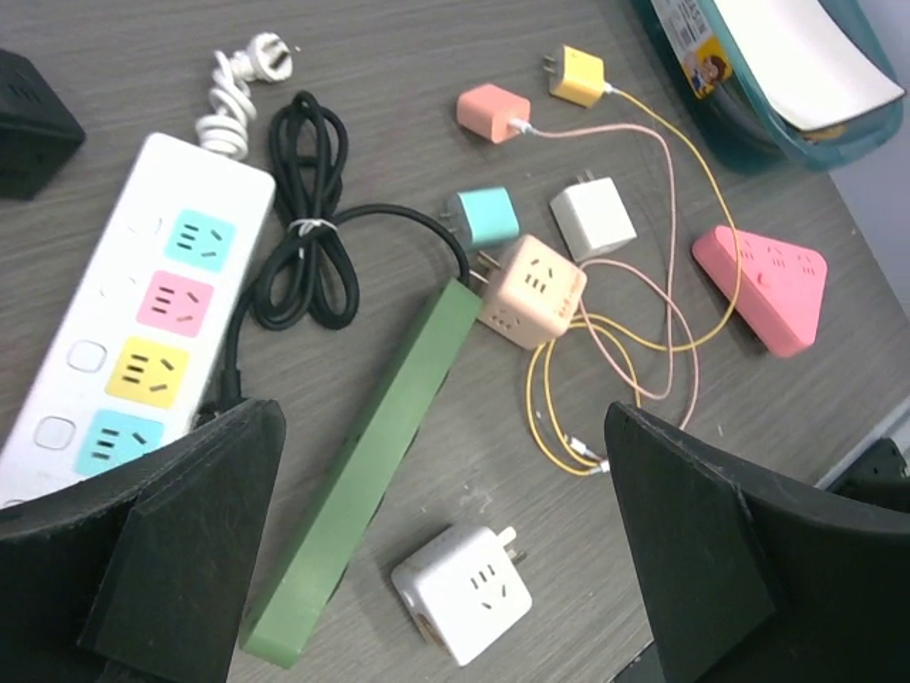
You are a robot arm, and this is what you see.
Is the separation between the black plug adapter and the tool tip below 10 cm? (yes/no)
no
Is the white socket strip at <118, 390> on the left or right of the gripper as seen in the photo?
left
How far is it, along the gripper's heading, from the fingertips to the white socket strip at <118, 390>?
9.0 cm
